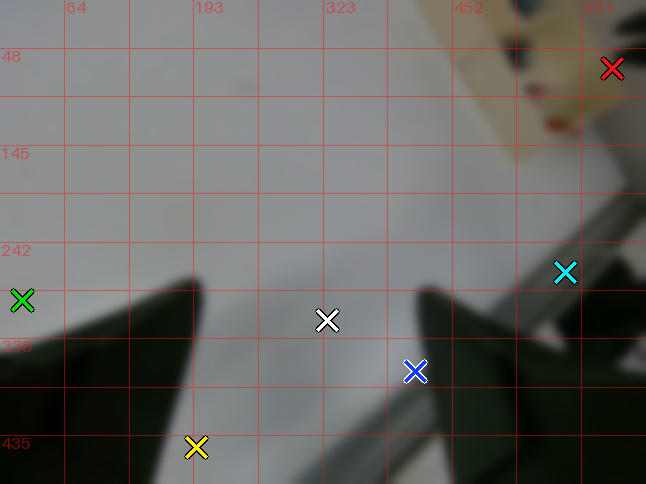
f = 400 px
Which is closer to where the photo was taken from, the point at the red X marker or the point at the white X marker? point at the white X marker
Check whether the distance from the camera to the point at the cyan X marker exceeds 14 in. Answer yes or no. yes
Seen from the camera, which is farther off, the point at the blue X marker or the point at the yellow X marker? point at the blue X marker
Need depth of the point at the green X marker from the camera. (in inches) 13.0
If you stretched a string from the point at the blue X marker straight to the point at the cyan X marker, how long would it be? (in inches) 12.1
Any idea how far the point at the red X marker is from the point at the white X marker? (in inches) 24.2
